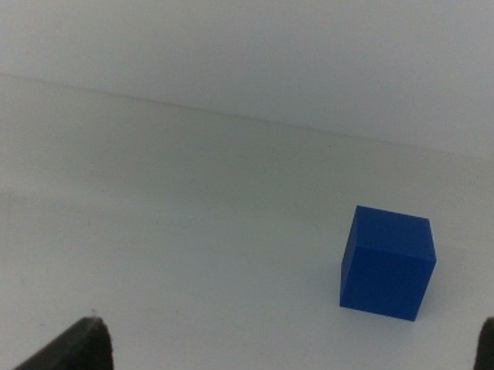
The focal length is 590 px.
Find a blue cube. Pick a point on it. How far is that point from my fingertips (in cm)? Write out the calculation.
Where the fingertips would meet: at (290, 367), depth ~ 11.9 cm
Blue cube: at (388, 262), depth ~ 35.9 cm
Ahead = object depth - fingertip depth = 35.9 - 11.9 = 24.0 cm
Right of the fingertips ~ 7.4 cm
Down from the fingertips ~ 0.1 cm
Straight-line distance = sqrt(ahead**2 + right**2 + down**2) = sqrt(24.0**2 + 7.4**2 + 0.1**2) = 25.1 cm
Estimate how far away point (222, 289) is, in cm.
38.4
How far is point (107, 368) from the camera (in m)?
0.115
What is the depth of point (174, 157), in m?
0.533
